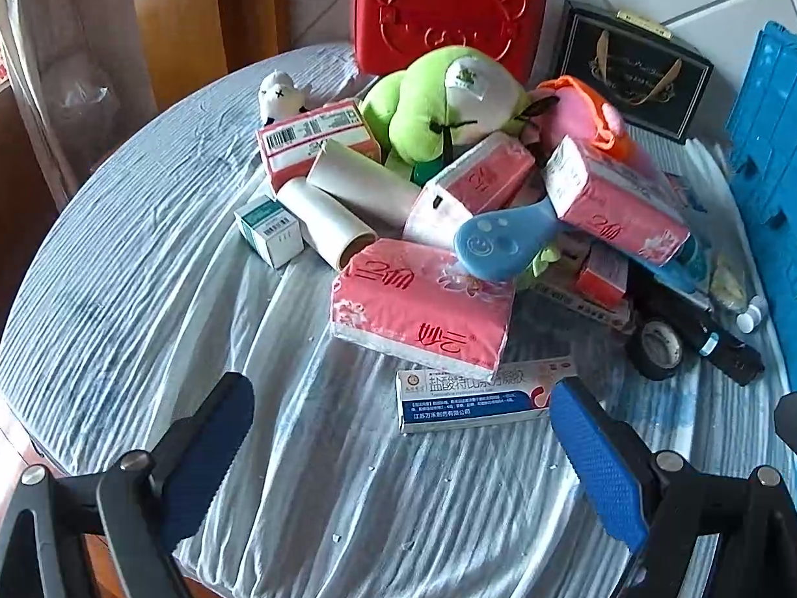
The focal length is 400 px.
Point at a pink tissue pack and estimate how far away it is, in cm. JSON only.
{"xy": [401, 299], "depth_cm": 24.3}
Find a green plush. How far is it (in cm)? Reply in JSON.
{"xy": [473, 99], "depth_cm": 31.1}
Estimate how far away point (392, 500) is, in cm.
22.6
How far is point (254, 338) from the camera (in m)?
0.297
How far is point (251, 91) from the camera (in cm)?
59.8
